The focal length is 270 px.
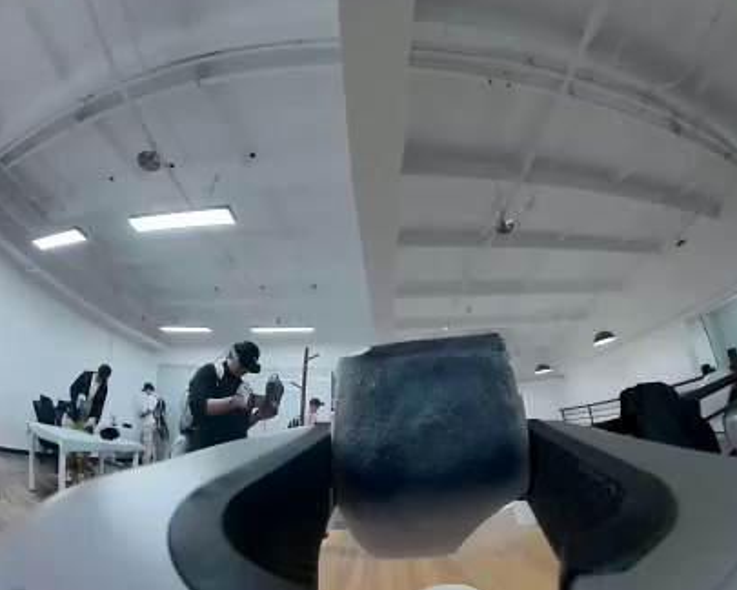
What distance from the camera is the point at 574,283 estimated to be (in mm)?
5029

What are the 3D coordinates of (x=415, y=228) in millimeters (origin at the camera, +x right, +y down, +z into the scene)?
(680, -991, 3965)

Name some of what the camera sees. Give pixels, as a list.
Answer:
- small dark block [428,443]

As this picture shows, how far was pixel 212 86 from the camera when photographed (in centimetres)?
207.5

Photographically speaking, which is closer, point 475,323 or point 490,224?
point 490,224

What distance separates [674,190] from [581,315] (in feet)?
15.530

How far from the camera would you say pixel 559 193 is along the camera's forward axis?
3.010 meters

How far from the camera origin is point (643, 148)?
2013 mm

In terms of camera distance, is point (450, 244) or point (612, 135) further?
point (450, 244)

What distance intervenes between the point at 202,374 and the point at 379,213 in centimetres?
170.4

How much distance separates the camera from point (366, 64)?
748 millimetres

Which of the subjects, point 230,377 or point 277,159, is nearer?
point 230,377

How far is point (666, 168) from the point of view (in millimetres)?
2140

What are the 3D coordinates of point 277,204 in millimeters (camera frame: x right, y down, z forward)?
(-1207, -1158, 3529)

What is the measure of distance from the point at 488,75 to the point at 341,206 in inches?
91.50

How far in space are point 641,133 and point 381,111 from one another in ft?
10.827

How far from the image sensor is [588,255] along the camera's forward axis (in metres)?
4.092

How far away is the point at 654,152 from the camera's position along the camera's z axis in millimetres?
1997
